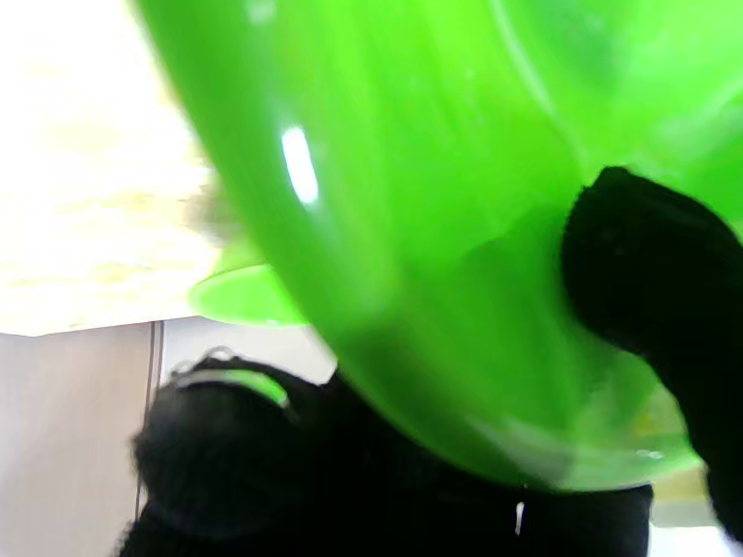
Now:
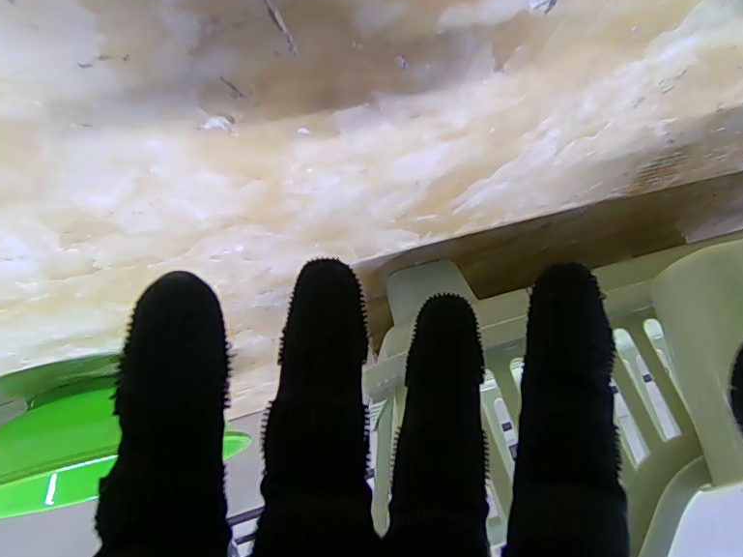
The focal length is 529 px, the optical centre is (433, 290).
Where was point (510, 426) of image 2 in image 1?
out of view
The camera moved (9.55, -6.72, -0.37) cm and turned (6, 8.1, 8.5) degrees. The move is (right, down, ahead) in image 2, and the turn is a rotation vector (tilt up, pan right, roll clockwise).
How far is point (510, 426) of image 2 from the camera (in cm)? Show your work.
Match in image 1: out of view, so can't triangulate
Estimated depth ≈ 27.4 cm
